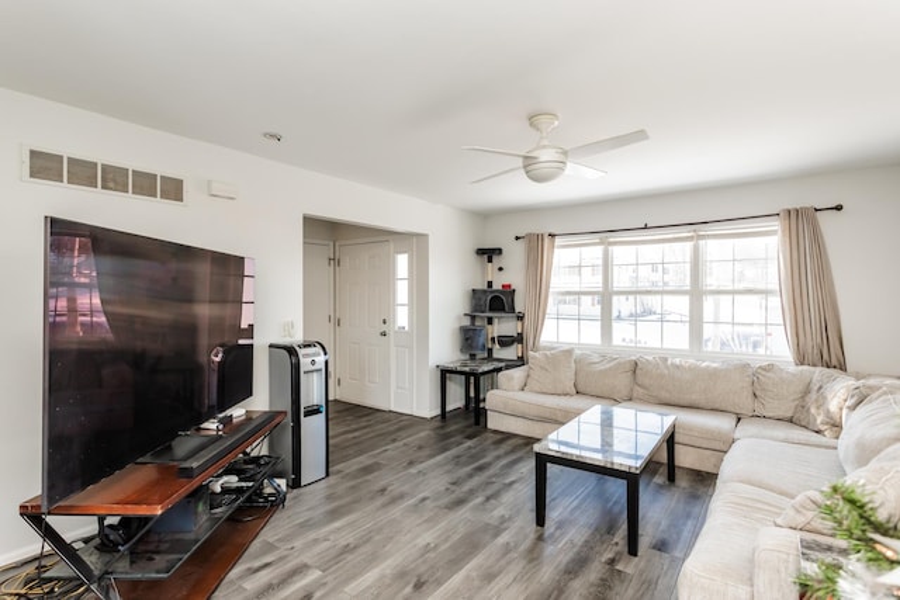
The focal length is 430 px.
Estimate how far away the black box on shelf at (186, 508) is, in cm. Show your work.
Edges: (154, 531), (209, 491)
Physical size ~ 32.6 cm
Size in the image = sqrt((209 - 154)**2 + (531 - 491)**2) = 68 px
Depth = focal length * physical size / size in the image = 430 * 32.6 / 68 = 206.1 cm
